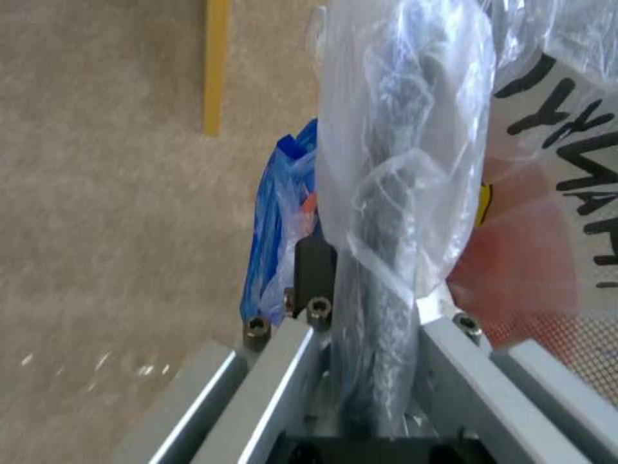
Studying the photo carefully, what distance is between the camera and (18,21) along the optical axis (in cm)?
49.4

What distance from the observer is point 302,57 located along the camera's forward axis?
26.83 inches

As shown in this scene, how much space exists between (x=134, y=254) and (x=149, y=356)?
4.32 inches

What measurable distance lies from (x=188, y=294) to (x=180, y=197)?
0.119 metres

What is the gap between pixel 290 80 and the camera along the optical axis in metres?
0.647

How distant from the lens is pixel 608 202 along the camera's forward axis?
0.185m

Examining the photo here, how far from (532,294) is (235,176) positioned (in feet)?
1.416

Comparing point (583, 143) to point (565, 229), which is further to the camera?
point (565, 229)

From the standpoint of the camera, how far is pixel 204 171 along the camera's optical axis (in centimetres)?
52.0

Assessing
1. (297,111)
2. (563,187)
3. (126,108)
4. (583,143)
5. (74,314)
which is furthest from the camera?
(297,111)

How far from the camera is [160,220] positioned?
471 millimetres

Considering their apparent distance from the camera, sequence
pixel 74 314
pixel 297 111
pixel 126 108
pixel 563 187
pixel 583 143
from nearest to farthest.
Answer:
pixel 583 143 < pixel 563 187 < pixel 74 314 < pixel 126 108 < pixel 297 111

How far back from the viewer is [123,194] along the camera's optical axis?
1.522ft

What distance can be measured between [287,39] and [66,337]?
56.7 centimetres

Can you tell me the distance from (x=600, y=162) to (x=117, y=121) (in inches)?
22.74

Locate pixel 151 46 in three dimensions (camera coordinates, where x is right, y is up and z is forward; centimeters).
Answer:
(-28.3, 25.0, 56.3)

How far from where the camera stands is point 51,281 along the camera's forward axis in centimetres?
40.0

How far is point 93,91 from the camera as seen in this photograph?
19.63 inches

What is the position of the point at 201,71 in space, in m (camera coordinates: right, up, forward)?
(-0.198, 0.222, 0.580)

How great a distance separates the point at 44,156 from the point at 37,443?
285 millimetres

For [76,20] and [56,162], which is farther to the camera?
[76,20]

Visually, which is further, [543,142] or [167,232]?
[167,232]

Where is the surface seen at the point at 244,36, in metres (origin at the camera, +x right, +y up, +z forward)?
(-0.131, 0.301, 0.644)
